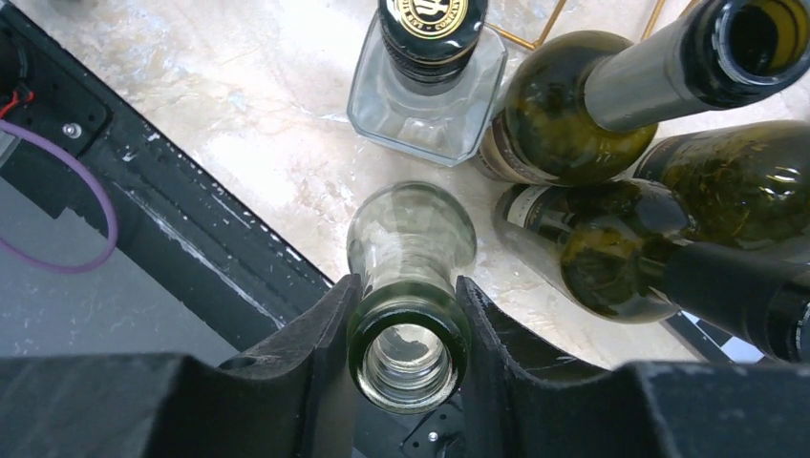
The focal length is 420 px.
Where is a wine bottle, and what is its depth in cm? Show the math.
Location: (594, 234)
Edge pixels: (643, 321), (673, 195)
Size in the image = √((673 − 643)² + (321 − 195)²) = 130 px
True size ≈ 6.1 cm
Distance from the camera = focal length × true size ÷ size in the image = 420 × 6.1 ÷ 130 = 19.7 cm
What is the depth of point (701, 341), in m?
0.385
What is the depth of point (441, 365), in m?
0.100
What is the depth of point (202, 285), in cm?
39.5
